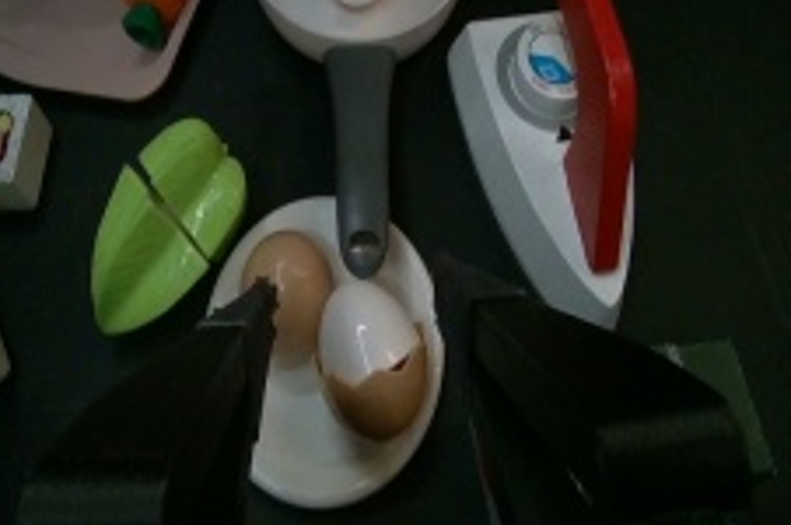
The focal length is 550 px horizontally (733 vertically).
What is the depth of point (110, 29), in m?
0.313
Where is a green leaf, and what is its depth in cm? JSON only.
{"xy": [169, 229], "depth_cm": 22.3}
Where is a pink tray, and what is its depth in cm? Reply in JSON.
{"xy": [19, 8], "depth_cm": 32.2}
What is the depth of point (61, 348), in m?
0.243
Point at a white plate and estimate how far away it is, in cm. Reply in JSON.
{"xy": [288, 449], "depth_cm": 21.7}
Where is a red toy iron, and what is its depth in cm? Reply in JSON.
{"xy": [582, 89], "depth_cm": 21.9}
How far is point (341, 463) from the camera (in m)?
0.214
